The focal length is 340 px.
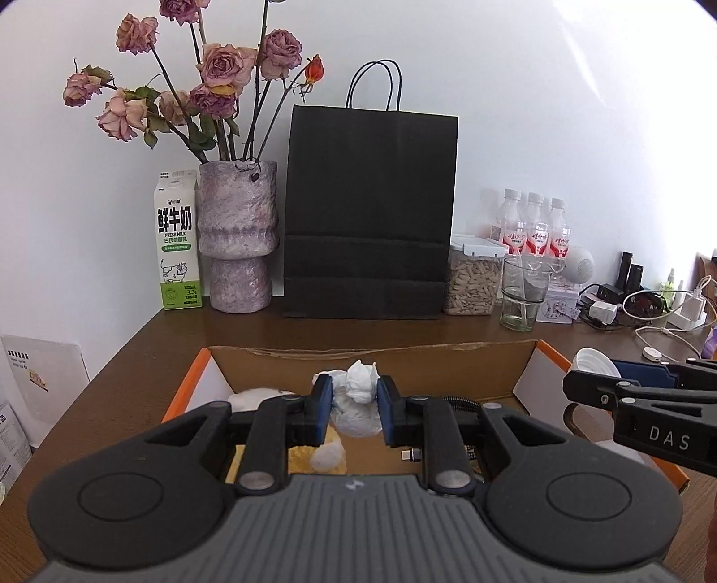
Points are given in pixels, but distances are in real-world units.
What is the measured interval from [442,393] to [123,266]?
0.644 meters

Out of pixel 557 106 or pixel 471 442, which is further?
pixel 557 106

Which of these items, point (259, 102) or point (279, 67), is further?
point (259, 102)

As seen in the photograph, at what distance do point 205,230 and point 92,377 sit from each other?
1.929 feet

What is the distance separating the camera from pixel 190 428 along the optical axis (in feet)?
0.263

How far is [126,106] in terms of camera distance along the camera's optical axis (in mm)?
297

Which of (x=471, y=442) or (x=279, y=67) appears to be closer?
(x=471, y=442)

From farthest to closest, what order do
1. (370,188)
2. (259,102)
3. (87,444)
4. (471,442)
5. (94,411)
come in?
(370,188)
(259,102)
(94,411)
(87,444)
(471,442)

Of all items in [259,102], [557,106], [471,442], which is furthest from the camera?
[557,106]

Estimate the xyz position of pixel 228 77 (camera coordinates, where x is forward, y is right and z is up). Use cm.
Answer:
(31.5, -15.2, 26.6)

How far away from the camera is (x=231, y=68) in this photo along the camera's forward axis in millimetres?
309

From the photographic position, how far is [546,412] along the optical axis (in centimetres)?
27.5

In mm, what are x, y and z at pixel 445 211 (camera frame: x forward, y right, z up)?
(477, 135, 132)

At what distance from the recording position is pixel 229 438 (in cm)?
8.7

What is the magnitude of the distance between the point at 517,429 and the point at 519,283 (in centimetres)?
47.4

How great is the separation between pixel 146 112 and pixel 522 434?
50.1 cm

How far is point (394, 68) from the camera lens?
49.3 centimetres

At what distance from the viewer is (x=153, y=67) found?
44.1 centimetres

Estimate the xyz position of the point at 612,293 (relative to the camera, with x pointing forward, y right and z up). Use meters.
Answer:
(0.619, 0.606, 0.014)

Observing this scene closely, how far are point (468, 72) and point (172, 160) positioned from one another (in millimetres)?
579

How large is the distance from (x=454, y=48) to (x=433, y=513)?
2.274 feet

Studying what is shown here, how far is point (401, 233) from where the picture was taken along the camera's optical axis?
1.609ft

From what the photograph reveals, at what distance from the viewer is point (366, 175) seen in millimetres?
465
